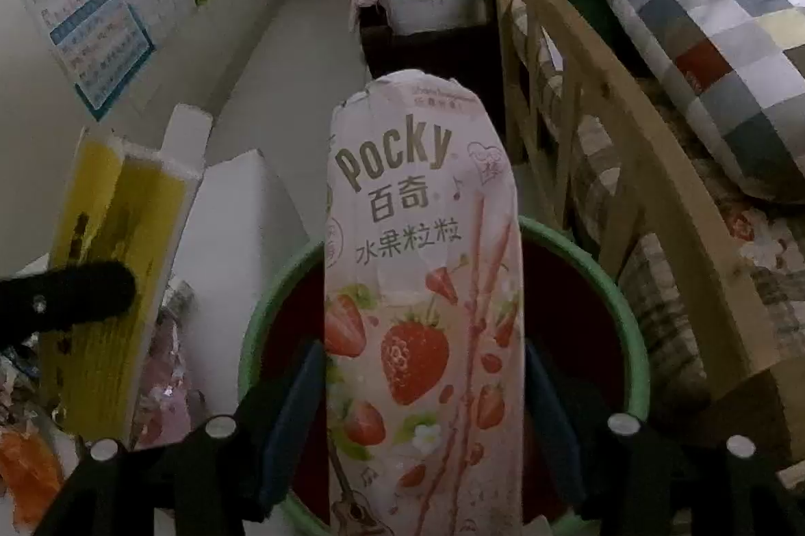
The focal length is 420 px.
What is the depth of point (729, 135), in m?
0.287
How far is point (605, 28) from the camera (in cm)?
50.5
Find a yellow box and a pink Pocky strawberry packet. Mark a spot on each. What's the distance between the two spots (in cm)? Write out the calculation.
Yellow box: at (110, 247), depth ~ 11.3 cm
Pink Pocky strawberry packet: at (421, 287), depth ~ 11.5 cm
Gap across the image ~ 10.5 cm
Depth gap = 11.5 - 11.3 = 0.2 cm
Total distance = sqrt(gap across the image**2 + depth gap**2) = sqrt(10.5**2 + 0.2**2) = 10.5 cm
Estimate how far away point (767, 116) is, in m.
0.247
